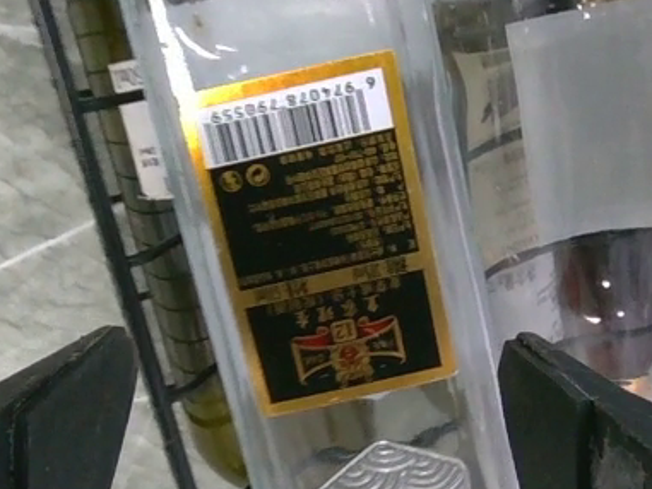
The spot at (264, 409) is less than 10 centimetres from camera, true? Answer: no
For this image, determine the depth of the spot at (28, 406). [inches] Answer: 4.0 inches
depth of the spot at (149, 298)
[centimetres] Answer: 29.3 centimetres
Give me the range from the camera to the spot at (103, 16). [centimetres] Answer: 23.8 centimetres
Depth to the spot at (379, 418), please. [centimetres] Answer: 16.6 centimetres
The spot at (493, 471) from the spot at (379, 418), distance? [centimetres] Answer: 3.1 centimetres
